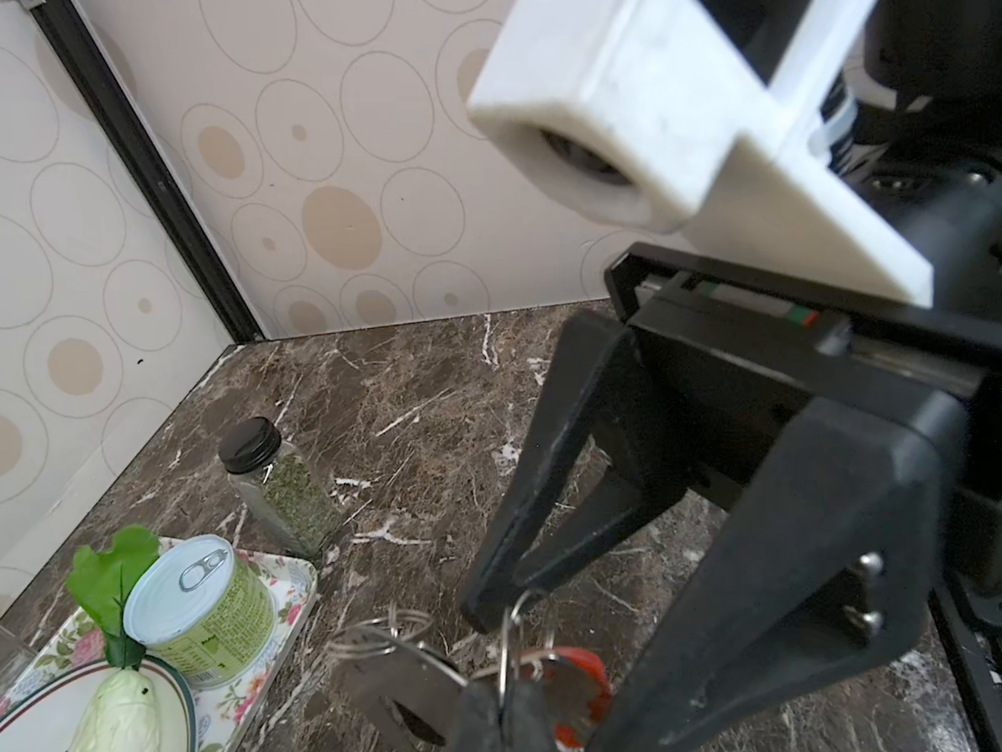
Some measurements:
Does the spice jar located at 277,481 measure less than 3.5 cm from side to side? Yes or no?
No.
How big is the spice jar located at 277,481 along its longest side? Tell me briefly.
Along its longest axis, the spice jar located at 277,481 measures 11.5 cm.
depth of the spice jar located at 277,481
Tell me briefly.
In camera coordinates, the spice jar located at 277,481 has a depth of 41.0 cm.
